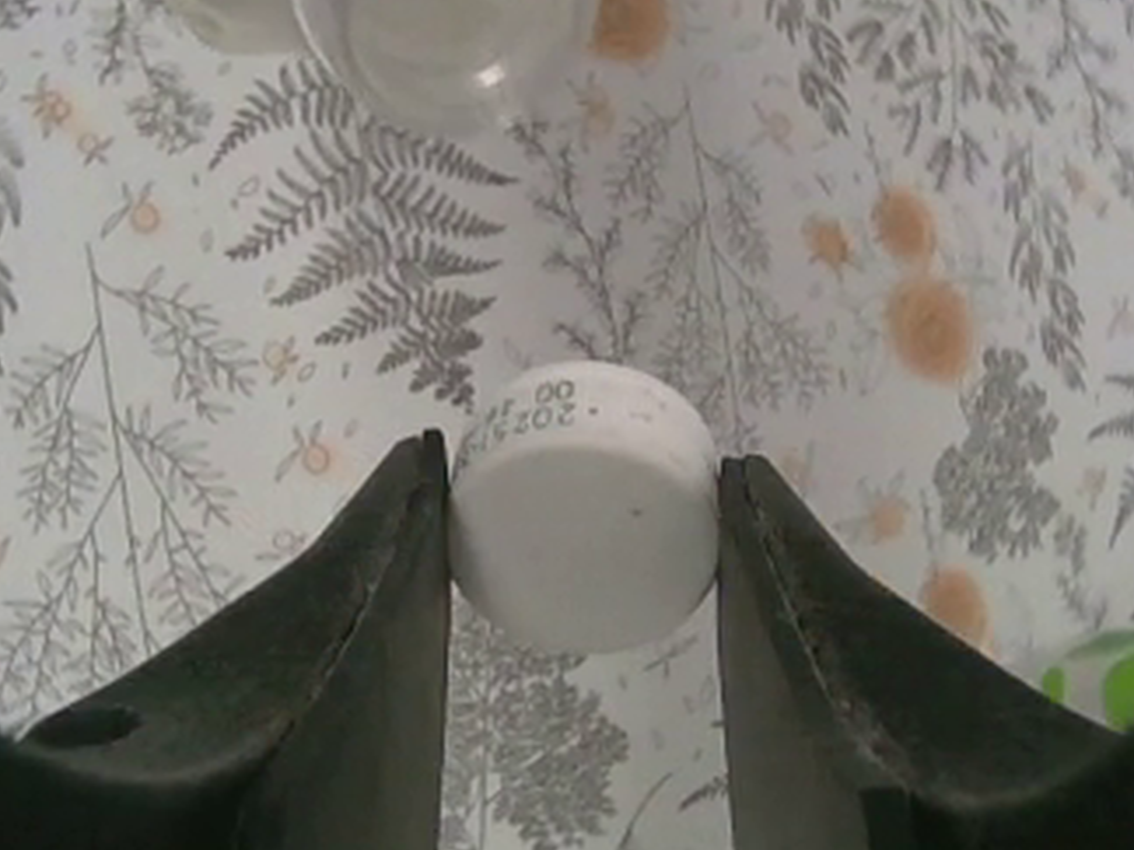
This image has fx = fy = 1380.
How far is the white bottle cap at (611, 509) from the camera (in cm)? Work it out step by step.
Real size: about 2.6 cm
Opposite edges: (452, 504), (715, 513)
Apparent size = sqrt((715 - 452)^2 + (513 - 504)^2) = 263 px
Distance = focal length * real size / apparent size = 1380 * 2.6 / 263 = 13.6 cm
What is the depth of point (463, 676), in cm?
8.5
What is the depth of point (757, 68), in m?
0.529
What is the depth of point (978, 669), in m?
0.088
